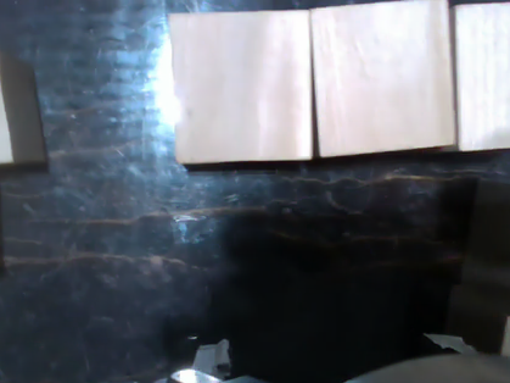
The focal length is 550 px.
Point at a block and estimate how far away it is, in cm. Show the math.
Pixel: (241, 50)
Edges: (175, 89), (310, 84)
Span in the image = sqrt((310 - 175)^2 + (89 - 84)^2) = 135 px
True span: about 5.6 cm
Distance = focal length * true span / span in the image = 550 * 5.6 / 135 = 22.8 cm
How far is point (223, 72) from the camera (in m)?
0.229
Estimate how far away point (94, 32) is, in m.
0.281
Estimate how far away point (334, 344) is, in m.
0.305
